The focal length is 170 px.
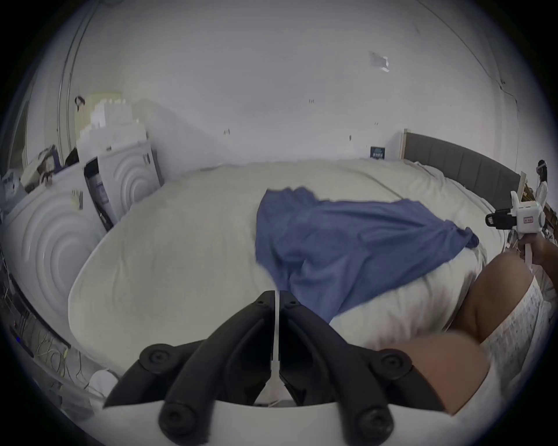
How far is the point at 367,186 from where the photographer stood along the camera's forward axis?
637mm

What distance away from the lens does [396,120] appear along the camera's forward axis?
108.2cm

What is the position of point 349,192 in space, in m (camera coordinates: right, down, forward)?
(0.268, -0.121, 0.590)

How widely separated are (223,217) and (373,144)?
1.419 m

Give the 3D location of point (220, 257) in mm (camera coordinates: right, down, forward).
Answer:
(-128, 75, 339)

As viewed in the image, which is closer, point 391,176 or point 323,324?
point 323,324

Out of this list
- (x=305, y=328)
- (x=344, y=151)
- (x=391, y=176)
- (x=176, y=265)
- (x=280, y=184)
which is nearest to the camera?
(x=305, y=328)

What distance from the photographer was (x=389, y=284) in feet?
0.811

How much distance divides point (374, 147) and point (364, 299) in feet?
4.794

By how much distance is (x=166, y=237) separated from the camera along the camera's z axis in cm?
40.3

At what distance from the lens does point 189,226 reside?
444 millimetres

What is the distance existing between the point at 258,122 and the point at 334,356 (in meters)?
1.284

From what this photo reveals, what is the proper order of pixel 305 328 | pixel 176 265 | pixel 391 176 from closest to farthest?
pixel 305 328, pixel 176 265, pixel 391 176

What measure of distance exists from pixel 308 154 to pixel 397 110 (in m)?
1.015

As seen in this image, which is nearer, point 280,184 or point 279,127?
point 280,184

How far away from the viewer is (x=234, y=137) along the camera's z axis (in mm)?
1082

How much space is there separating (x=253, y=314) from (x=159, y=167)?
4.957ft

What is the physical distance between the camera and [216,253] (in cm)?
34.9

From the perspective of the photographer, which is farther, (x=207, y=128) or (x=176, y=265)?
(x=207, y=128)

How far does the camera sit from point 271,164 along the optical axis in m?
1.017

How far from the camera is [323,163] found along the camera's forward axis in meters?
0.978

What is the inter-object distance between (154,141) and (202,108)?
48.3cm

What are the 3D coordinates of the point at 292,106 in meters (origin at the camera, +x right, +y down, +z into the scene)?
(0.093, -0.855, 1.008)
